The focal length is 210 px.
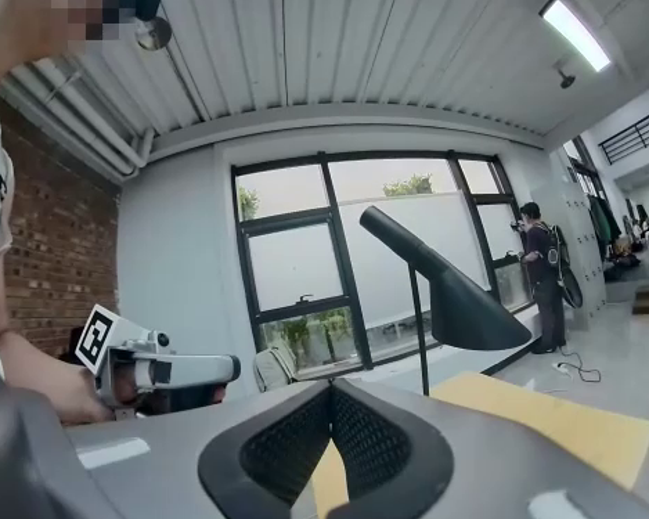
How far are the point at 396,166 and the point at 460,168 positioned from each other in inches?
34.86

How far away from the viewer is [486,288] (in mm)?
2077

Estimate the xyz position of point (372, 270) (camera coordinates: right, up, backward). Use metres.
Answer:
(0.471, -0.105, -1.992)

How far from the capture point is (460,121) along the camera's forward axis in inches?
78.18

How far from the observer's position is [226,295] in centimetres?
154.6

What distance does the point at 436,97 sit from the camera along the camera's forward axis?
1811mm

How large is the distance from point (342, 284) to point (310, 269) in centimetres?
32.6

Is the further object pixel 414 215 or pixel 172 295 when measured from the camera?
pixel 414 215

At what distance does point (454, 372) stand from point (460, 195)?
203.4 cm

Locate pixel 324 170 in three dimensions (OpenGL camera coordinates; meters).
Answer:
(-0.003, 0.920, -2.098)

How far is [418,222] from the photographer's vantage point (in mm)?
2152

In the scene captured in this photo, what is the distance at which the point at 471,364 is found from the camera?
1.55 m

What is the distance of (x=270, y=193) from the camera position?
205.1 cm

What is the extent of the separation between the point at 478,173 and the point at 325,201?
226.4cm

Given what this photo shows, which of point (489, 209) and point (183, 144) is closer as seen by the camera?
point (183, 144)

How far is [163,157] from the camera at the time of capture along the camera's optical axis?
1704mm

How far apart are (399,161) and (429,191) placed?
509 millimetres

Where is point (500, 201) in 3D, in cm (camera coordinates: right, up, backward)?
(235.2, 83.0, -228.1)

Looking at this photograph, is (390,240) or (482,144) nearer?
(390,240)

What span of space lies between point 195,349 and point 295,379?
33.25 inches

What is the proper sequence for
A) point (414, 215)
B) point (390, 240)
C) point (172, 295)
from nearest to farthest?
1. point (390, 240)
2. point (172, 295)
3. point (414, 215)

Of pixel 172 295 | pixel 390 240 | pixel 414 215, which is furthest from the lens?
pixel 414 215

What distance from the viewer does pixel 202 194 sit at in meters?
1.69
